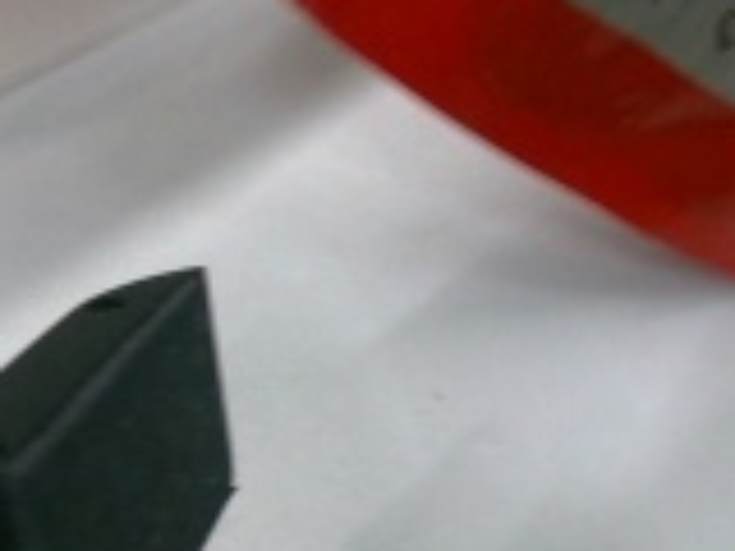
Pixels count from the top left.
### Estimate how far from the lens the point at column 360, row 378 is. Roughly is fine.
The depth is 14 centimeters.

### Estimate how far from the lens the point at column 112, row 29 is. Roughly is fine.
The depth is 19 centimeters.

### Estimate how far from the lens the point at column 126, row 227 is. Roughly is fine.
The depth is 17 centimeters.

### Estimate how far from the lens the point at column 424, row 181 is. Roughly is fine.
The depth is 16 centimeters.

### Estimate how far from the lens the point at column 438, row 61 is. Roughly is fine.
The depth is 13 centimeters.

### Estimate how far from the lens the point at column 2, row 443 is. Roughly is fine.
The depth is 7 centimeters.

